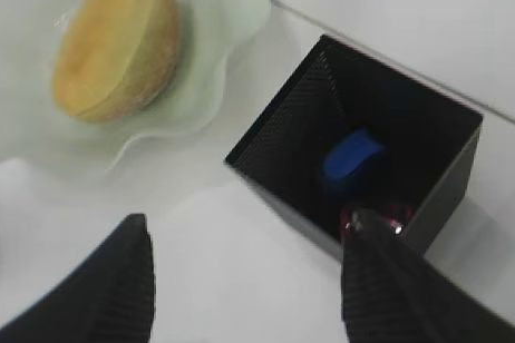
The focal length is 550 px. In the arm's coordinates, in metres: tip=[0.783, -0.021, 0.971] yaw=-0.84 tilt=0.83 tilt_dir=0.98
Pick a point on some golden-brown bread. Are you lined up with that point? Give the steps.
Golden-brown bread: pixel (119, 38)
Going straight down, the gripper lands at: (331, 282)
Offset right in the image: about -0.111 m
Offset up in the image: about 0.140 m
Image right, in the arm's axes = (cos(yaw), sin(yaw)) = (cos(-0.84), sin(-0.84)) = (0.667, -0.745)
Image up, in the arm's axes = (-sin(yaw), cos(yaw)) = (0.745, 0.667)
Move = offset right * image right + offset up * image up = -0.111 * (0.667, -0.745) + 0.140 * (0.745, 0.667) = (0.030, 0.176) m
New position = tip + move = (0.783, -0.021) + (0.030, 0.176) = (0.813, 0.155) m
Distance to move = sqrt(0.030^2 + 0.176^2) = 0.179 m
Lined up (within 0.02 m)? 0.179 >= 0.02, so no
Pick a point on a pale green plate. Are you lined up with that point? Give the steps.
Pale green plate: pixel (12, 107)
Going straight down, the gripper lands at: (331, 282)
Offset right in the image: about -0.203 m
Offset up in the image: about 0.119 m
Image right, in the arm's axes = (cos(yaw), sin(yaw)) = (cos(-0.84), sin(-0.84)) = (0.667, -0.745)
Image up, in the arm's axes = (-sin(yaw), cos(yaw)) = (0.745, 0.667)
Move = offset right * image right + offset up * image up = -0.203 * (0.667, -0.745) + 0.119 * (0.745, 0.667) = (-0.047, 0.231) m
New position = tip + move = (0.783, -0.021) + (-0.047, 0.231) = (0.736, 0.210) m
Distance to move = sqrt((-0.047)^2 + 0.231^2) = 0.236 m
Lined up (within 0.02 m)? 0.236 >= 0.02, so no
